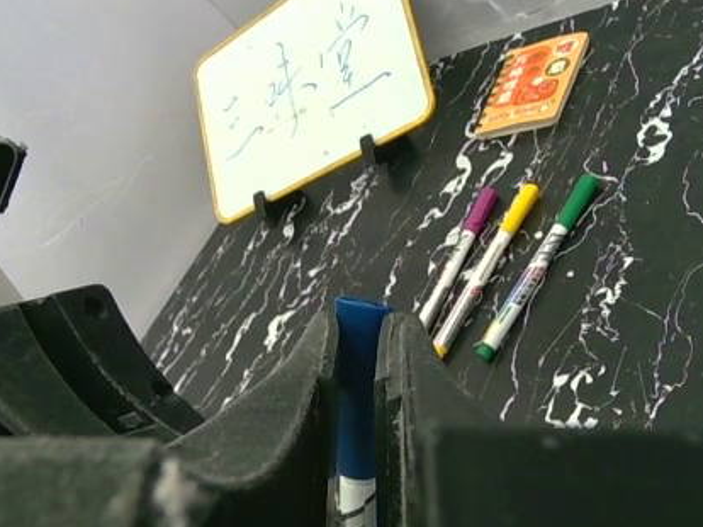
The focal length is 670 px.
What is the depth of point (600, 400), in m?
0.343
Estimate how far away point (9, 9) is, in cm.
70.9
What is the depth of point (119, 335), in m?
0.196
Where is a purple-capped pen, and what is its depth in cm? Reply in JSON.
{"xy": [476, 220], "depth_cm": 48.9}
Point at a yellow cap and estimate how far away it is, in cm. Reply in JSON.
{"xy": [528, 194], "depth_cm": 46.8}
